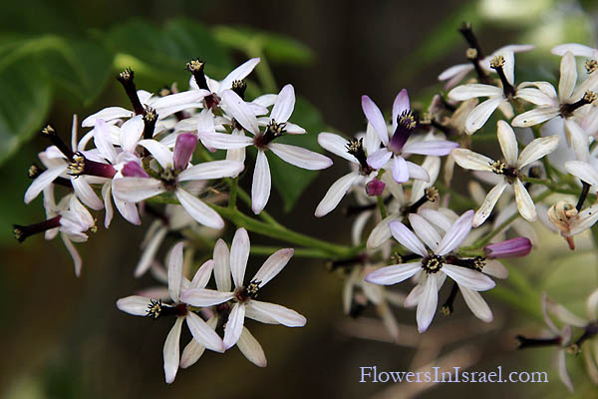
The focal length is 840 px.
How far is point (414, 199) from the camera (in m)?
0.132
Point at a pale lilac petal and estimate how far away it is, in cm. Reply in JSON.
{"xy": [172, 351], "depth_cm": 12.4}
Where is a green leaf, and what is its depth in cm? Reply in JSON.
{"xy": [288, 172], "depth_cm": 15.2}
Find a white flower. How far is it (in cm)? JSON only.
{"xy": [176, 311], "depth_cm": 12.5}
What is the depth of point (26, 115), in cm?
15.9
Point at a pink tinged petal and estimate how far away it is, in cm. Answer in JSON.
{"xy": [211, 171], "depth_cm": 11.9}
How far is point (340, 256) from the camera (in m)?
0.144
